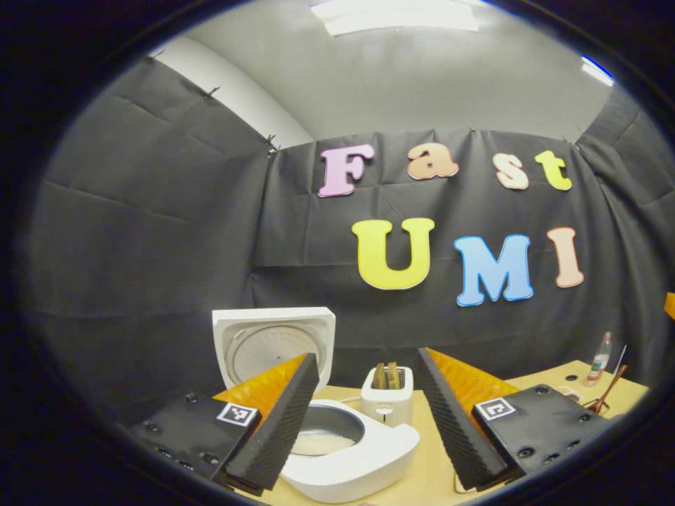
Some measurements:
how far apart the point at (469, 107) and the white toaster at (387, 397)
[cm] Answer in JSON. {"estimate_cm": 292.0}
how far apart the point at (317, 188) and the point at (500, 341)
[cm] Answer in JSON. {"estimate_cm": 120.7}
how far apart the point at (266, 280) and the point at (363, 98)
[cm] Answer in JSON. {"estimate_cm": 246.4}
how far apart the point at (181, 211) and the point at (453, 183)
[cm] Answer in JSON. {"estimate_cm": 122.3}
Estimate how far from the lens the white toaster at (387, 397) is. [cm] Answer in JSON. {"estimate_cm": 44.3}
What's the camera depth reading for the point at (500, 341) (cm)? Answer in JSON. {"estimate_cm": 64.7}
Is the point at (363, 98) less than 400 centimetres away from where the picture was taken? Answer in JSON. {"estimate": true}
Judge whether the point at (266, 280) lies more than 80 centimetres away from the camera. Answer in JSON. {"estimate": true}
